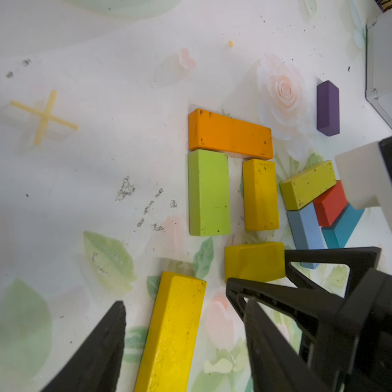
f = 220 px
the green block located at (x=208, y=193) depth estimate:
16.3 cm
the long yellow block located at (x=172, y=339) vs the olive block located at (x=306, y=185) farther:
The olive block
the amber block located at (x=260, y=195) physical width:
3.3 cm
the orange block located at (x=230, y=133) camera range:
18.1 cm
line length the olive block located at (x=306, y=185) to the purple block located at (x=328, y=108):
11.4 cm
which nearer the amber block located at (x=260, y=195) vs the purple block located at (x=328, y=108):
The amber block
